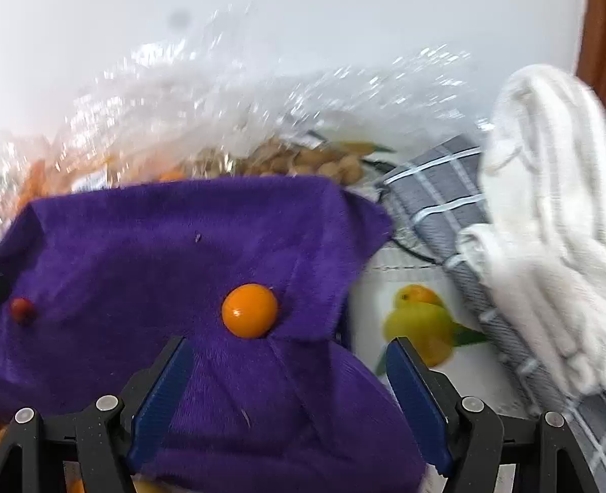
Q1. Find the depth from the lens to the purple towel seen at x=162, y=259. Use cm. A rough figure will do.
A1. 23

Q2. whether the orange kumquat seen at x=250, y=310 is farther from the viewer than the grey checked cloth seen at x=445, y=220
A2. no

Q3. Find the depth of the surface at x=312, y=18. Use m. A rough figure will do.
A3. 0.23

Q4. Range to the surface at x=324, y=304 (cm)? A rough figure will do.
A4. 18

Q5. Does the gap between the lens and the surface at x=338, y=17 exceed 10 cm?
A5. yes

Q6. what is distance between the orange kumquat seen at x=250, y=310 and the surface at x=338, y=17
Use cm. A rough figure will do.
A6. 27

